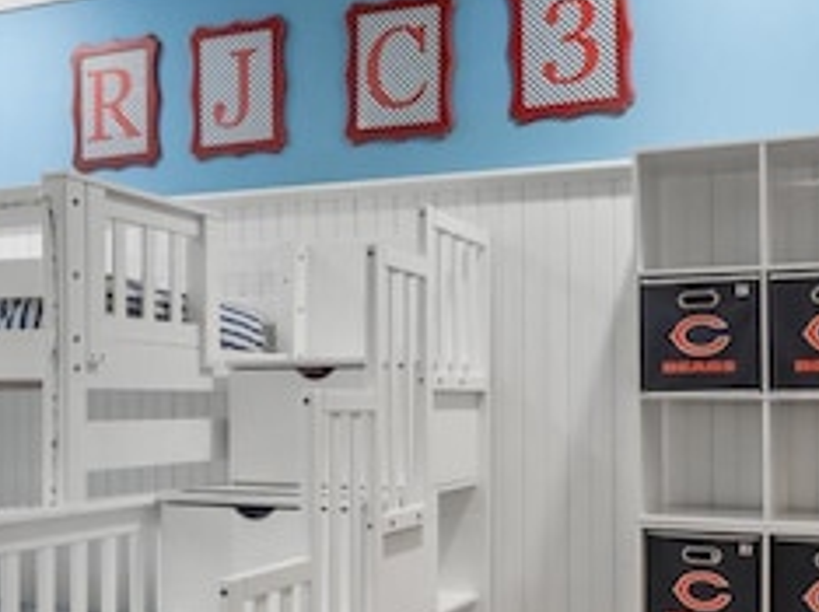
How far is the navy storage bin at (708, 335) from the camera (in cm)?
258.6
